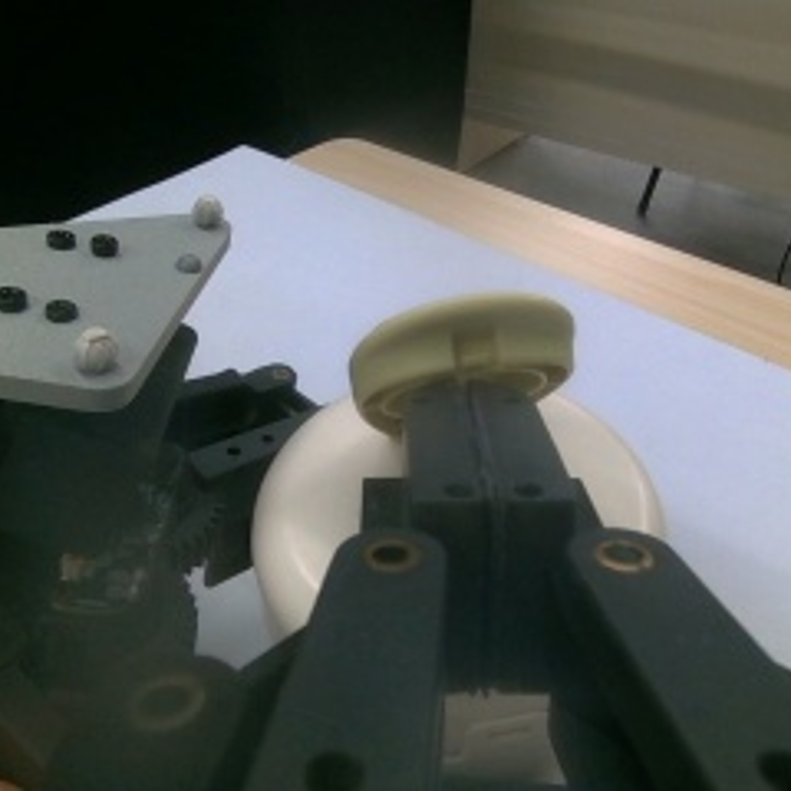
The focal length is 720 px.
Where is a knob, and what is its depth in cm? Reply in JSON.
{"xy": [463, 354], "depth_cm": 11.0}
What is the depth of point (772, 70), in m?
1.214
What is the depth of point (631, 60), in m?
1.354
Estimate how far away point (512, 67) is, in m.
1.518
